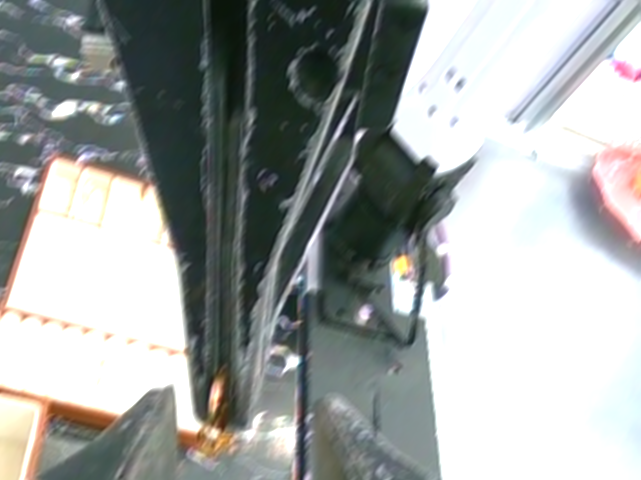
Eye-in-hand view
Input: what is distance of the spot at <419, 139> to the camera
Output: The spot at <419, 139> lies at roughly 0.553m from the camera.
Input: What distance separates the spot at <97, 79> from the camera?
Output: The distance between the lens and the spot at <97, 79> is 0.671m.
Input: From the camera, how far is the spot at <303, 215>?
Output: The depth at the spot at <303, 215> is 0.161m.
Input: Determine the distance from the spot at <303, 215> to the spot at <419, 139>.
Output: The spot at <303, 215> and the spot at <419, 139> sit about 0.405m from each other.
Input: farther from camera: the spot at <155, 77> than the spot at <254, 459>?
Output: No.
